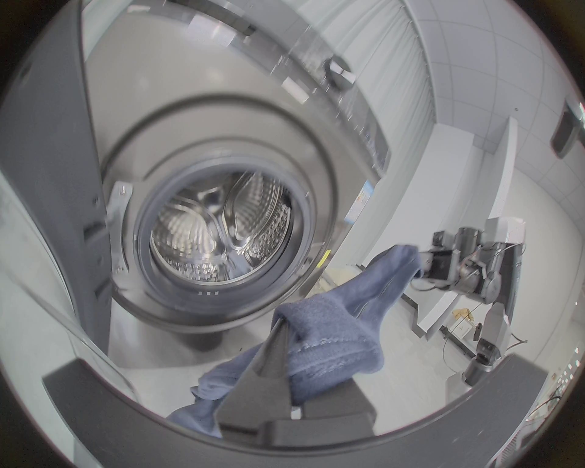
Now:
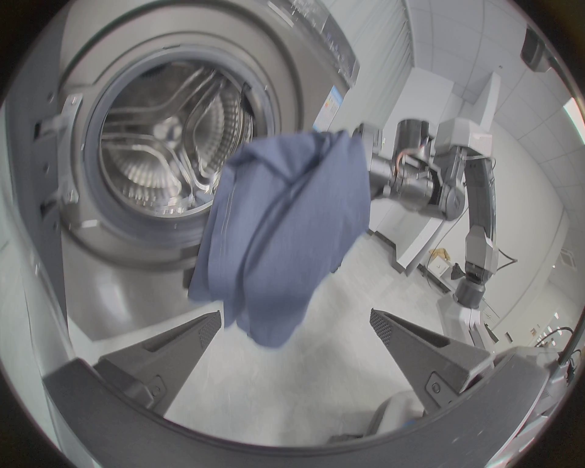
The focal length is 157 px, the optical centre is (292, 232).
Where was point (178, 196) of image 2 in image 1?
[211, 253]
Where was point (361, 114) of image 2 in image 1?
[387, 175]
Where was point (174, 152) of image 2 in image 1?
[214, 216]
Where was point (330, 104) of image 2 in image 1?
[362, 196]
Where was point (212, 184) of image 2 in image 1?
[245, 245]
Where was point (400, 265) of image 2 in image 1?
[421, 329]
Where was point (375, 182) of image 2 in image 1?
moved
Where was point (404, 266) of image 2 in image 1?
[425, 330]
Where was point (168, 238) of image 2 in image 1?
[205, 309]
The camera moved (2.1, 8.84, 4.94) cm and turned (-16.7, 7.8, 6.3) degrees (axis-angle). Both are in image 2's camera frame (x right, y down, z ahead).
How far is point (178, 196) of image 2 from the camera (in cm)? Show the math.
Same point in image 1: (211, 253)
Lens distortion: too large to triangulate
Depth by eye: about 47.6 cm
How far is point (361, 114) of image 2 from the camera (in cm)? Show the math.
Same point in image 1: (387, 175)
Lens distortion: too large to triangulate
Depth by eye: about 134.3 cm
